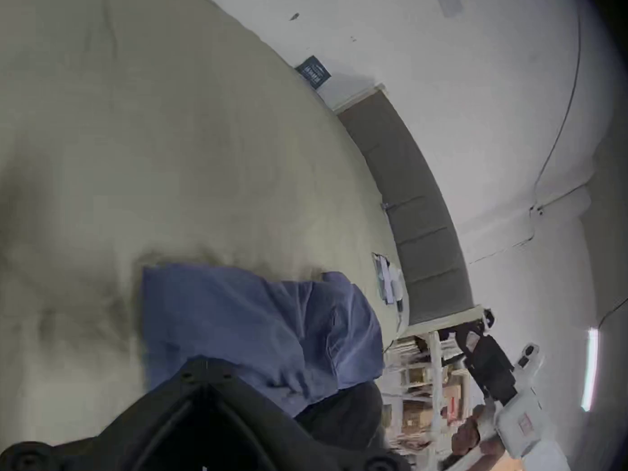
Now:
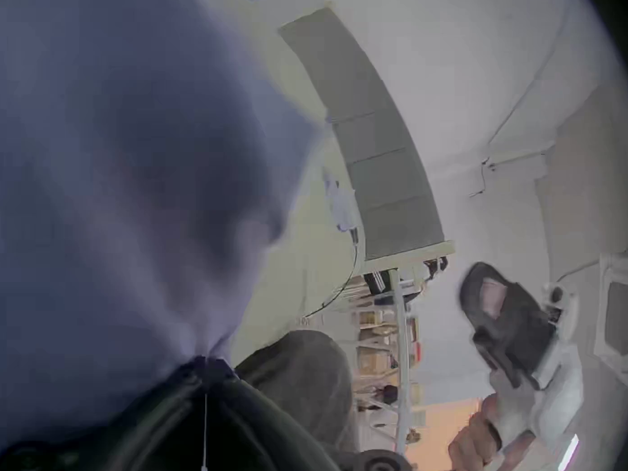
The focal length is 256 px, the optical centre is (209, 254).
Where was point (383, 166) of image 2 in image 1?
[426, 244]
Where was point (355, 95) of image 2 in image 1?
[404, 180]
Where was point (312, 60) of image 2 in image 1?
[369, 146]
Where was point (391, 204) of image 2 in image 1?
[431, 277]
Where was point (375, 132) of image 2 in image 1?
[420, 214]
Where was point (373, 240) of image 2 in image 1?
[416, 308]
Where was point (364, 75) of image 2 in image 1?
[412, 160]
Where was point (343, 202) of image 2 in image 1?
[392, 280]
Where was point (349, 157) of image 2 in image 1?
[399, 237]
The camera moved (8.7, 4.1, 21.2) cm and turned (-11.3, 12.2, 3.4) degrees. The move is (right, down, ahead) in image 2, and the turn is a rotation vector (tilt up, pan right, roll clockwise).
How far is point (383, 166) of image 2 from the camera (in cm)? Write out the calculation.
In image 1: (426, 244)
Lens distortion: too large to triangulate
Depth by eye ≈ 68.4 cm
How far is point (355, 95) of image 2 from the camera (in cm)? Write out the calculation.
In image 1: (404, 180)
Lens distortion: too large to triangulate
Depth by eye ≈ 71.0 cm
